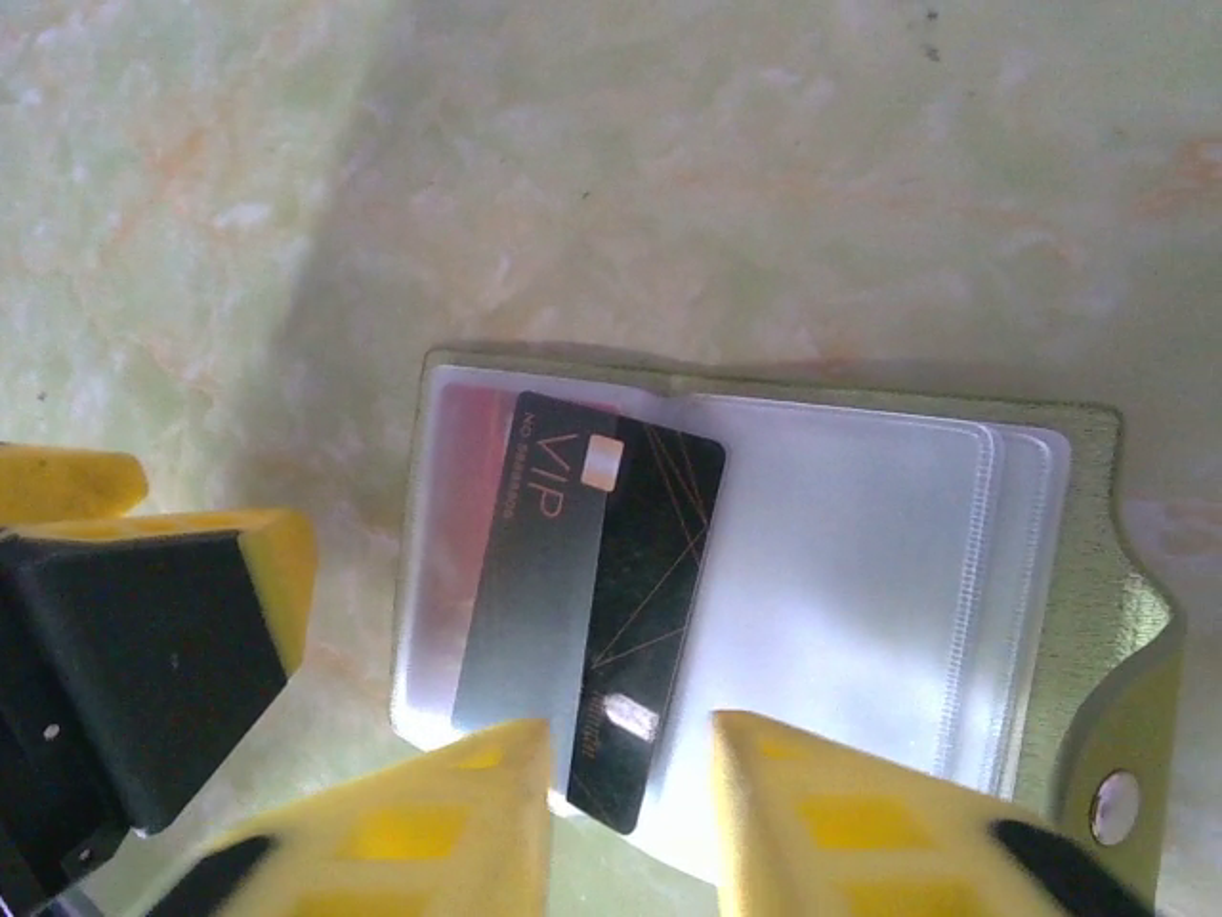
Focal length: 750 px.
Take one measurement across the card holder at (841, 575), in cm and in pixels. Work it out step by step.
Real span ≈ 16.6 cm
Edges: (400, 588), (1178, 674)
Span in pixels = √((1178 - 400)² + (674 - 588)²) = 783 px
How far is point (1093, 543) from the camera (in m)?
0.127
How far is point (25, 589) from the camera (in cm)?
11.8
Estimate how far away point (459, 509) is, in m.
0.183
